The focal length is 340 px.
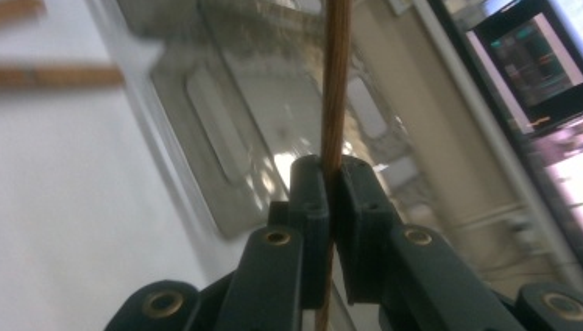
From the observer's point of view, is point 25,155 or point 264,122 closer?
point 25,155

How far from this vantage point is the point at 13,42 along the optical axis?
201 millimetres

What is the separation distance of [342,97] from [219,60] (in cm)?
14.6

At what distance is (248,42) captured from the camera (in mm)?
299

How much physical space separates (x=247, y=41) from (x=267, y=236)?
10.21 inches

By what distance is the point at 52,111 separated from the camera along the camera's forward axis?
7.90 inches

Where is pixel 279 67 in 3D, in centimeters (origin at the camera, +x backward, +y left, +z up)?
(-38.9, 1.3, 11.2)

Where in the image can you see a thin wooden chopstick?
(339, 66)

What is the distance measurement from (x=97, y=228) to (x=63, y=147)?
0.05 meters

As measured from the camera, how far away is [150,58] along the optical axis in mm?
273

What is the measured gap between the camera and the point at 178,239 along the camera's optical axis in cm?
22.5

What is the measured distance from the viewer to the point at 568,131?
1.42 m

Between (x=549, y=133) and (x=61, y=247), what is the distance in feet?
5.96

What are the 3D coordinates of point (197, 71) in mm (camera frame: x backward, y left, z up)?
(-230, 64, 64)

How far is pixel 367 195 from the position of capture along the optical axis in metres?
0.08

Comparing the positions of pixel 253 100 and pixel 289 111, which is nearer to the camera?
pixel 253 100

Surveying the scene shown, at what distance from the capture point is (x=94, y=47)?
0.786 ft

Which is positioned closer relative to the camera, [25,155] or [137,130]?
[25,155]
